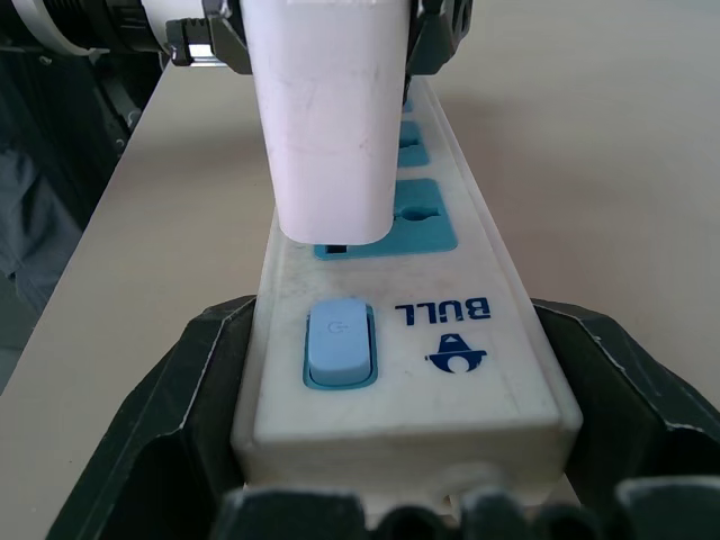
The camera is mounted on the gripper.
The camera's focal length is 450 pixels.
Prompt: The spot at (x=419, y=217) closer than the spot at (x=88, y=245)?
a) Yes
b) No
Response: a)

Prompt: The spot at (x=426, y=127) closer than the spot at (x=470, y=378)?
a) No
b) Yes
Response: a)

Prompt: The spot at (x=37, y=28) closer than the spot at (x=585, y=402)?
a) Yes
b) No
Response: b)

